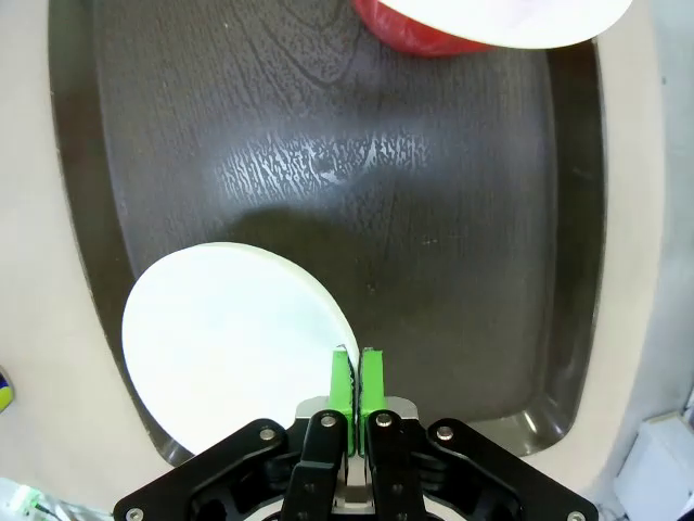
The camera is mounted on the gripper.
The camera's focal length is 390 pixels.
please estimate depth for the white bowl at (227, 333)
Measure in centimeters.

15.4 cm

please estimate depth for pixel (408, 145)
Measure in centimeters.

18.5 cm

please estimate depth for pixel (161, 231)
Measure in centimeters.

20.4 cm

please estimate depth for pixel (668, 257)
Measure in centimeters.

112.5 cm

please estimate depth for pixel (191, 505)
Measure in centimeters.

7.2 cm

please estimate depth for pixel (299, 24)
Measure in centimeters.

16.5 cm

